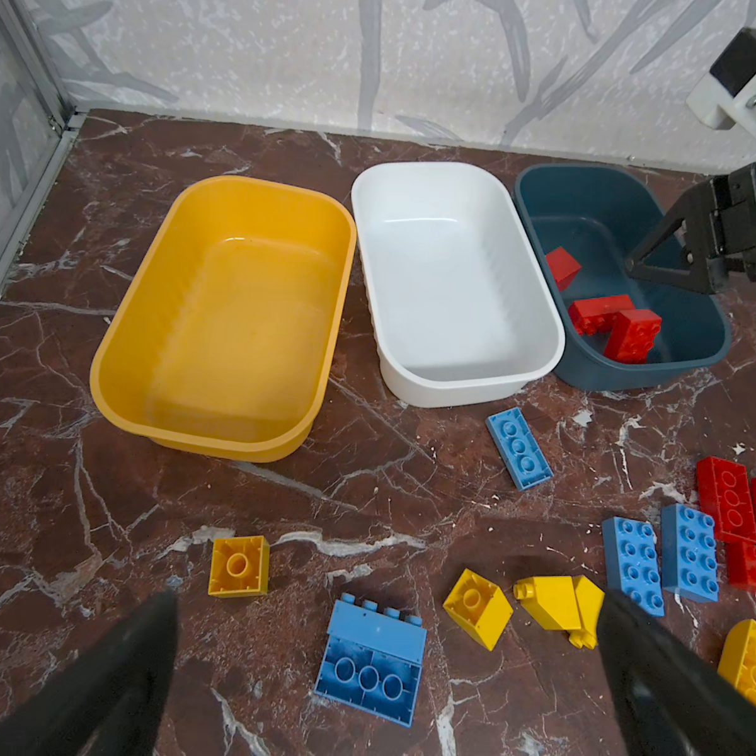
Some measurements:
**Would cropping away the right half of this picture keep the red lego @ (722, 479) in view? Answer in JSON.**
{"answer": "no"}

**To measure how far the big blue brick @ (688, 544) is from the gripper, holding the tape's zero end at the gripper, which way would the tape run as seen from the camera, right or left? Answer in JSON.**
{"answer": "right"}

